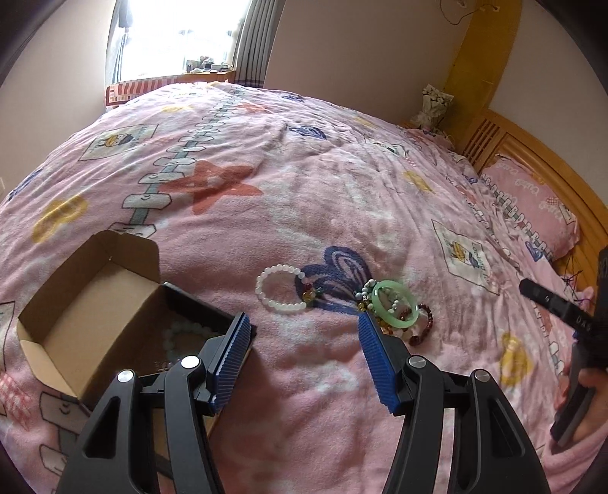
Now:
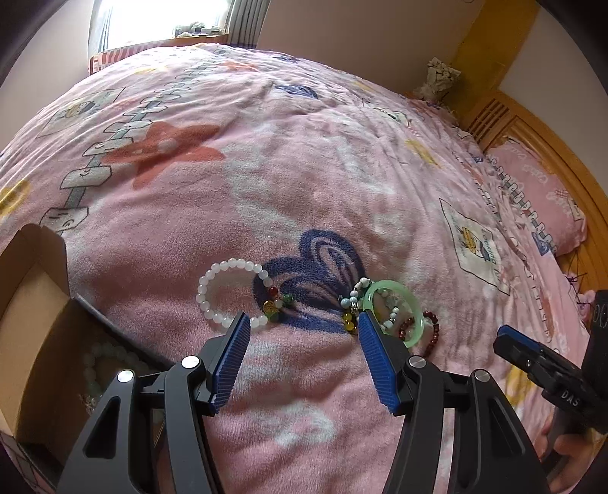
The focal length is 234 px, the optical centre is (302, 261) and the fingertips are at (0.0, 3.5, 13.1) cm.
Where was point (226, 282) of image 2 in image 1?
[276, 280]
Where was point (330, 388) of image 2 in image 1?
[352, 352]
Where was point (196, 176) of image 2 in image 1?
[244, 207]
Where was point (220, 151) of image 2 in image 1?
[258, 188]
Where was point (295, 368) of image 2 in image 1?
[327, 337]
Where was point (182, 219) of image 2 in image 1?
[240, 237]
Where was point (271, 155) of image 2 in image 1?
[297, 192]
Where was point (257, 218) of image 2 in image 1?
[293, 238]
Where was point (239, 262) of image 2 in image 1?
[284, 267]
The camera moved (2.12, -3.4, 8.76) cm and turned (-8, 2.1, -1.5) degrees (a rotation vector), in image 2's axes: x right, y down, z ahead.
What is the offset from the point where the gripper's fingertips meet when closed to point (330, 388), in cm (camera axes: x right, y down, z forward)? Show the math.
Same point in image 1: (352, 352)
Lens distortion: too large to triangulate
Depth ≈ 16.8 cm
Right of the camera ≈ 2.3 cm
Down from the camera ≈ 10.2 cm
Offset = (right, down, depth) - fingertips = (2.3, 10.2, 16.8) - (0.0, 3.5, 13.1) = (2.3, 6.7, 3.7) cm
If I closed now, would that point be between the fingertips? no
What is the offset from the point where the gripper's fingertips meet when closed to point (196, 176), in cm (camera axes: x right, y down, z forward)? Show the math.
Same point in image 1: (244, 207)
Lens distortion: too large to triangulate
Depth ≈ 22.3 cm
Right of the camera ≈ -11.5 cm
Down from the camera ≈ -9.2 cm
Offset = (right, down, depth) - fingertips = (-11.5, -9.2, 22.3) - (0.0, 3.5, 13.1) = (-11.5, -12.7, 9.2) cm
If I closed now, would that point be between the fingertips? no
